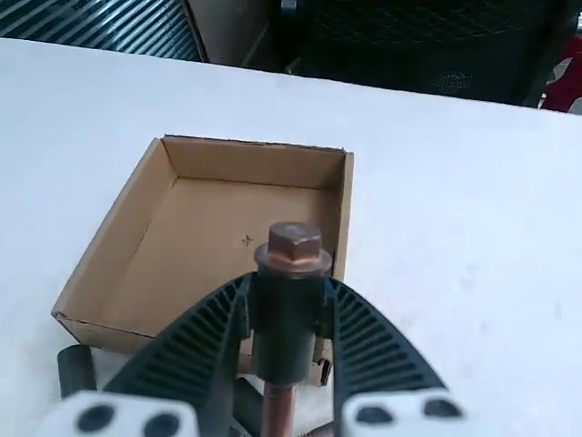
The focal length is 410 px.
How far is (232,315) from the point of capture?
0.354ft

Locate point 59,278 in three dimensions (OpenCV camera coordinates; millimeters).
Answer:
(-171, 42, 294)

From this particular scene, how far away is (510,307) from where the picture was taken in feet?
0.861

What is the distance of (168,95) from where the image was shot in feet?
1.431

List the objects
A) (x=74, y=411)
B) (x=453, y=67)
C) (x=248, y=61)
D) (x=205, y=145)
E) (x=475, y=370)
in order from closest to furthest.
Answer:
(x=74, y=411) < (x=475, y=370) < (x=205, y=145) < (x=453, y=67) < (x=248, y=61)

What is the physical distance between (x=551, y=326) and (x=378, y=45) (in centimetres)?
57.3

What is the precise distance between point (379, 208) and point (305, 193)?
2.36 inches

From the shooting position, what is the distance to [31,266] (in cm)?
30.1

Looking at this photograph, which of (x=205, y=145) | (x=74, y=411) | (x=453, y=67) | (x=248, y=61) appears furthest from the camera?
(x=248, y=61)

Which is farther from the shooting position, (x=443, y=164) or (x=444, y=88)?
(x=444, y=88)

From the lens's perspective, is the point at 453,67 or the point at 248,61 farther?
the point at 248,61

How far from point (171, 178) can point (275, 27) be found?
144.2 cm

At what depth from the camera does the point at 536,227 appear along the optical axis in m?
0.303

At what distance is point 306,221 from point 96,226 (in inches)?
6.53

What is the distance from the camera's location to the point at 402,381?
86 mm

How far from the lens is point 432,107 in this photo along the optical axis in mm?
400

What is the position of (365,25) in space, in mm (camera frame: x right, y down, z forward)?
(109, -321, 683)

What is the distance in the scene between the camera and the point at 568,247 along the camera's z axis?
290 mm

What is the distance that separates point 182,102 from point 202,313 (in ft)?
1.188

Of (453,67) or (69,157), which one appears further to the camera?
(453,67)

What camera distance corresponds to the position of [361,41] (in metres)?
0.702

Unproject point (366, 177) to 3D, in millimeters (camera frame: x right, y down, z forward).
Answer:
(56, -34, 345)

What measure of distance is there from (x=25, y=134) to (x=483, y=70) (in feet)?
2.205
